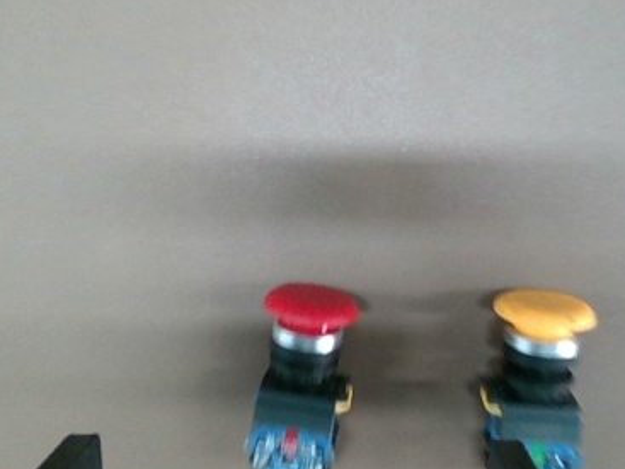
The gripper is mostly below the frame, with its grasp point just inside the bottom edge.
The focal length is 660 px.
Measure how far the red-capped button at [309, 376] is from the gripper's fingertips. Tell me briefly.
That's about 3.9 inches.
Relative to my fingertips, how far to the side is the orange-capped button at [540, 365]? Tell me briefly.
Around 3.5 inches to the right.
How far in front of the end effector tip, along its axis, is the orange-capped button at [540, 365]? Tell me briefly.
Roughly 3.7 inches ahead of the tips.
